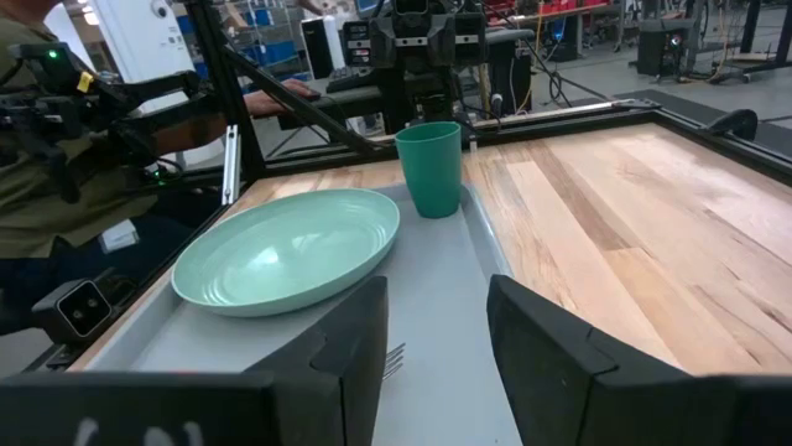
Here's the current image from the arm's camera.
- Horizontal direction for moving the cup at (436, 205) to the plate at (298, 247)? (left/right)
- left
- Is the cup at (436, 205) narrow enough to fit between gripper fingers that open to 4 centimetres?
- no
